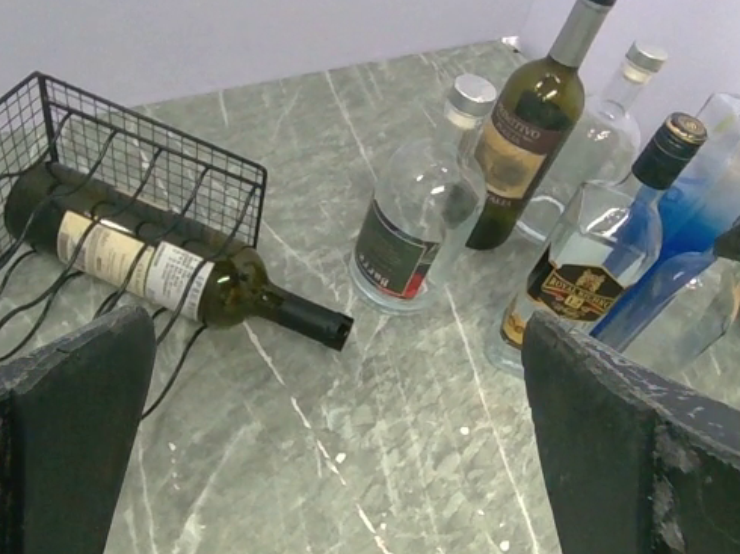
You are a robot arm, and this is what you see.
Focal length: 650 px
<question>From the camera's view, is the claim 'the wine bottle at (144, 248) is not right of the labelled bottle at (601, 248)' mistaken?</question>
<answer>No</answer>
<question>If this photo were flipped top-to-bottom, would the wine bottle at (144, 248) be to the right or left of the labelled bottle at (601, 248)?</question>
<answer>Left</answer>
